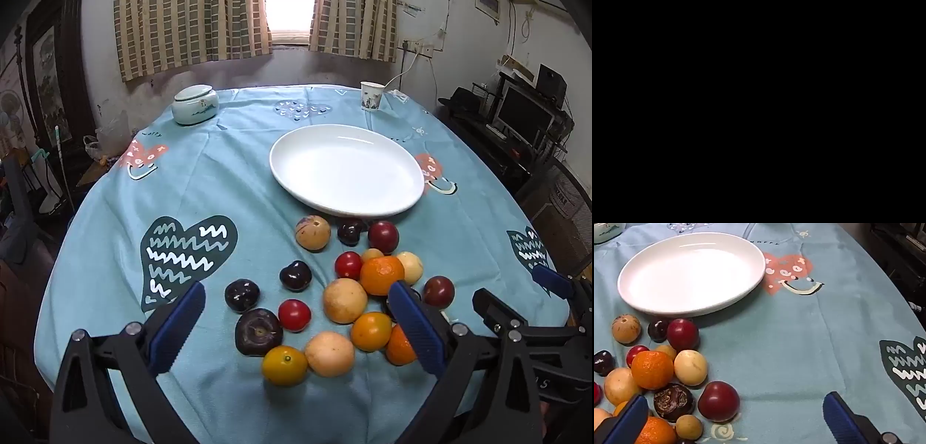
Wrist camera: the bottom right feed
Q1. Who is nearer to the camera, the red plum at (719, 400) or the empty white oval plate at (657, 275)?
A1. the red plum

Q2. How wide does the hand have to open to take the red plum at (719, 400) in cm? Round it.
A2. around 4 cm

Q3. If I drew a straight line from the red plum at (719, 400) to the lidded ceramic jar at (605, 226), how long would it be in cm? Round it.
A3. around 63 cm

